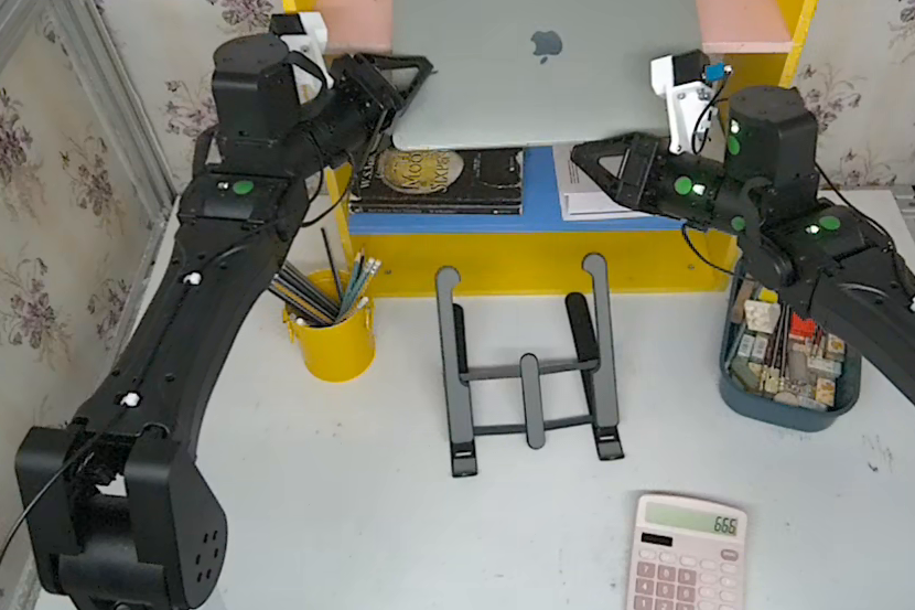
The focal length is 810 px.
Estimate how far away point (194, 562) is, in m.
0.486
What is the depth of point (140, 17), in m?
1.054
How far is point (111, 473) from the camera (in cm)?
49.8
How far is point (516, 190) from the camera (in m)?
1.013
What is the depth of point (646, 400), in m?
1.001
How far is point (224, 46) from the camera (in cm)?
61.9
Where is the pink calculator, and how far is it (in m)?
(693, 542), 0.865 m
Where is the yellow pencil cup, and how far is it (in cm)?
(342, 351), 100.8 cm
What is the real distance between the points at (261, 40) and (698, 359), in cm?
66.6
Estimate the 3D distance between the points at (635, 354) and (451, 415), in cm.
25.6
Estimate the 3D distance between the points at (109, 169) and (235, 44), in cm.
59.5
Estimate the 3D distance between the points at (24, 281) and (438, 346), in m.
0.486
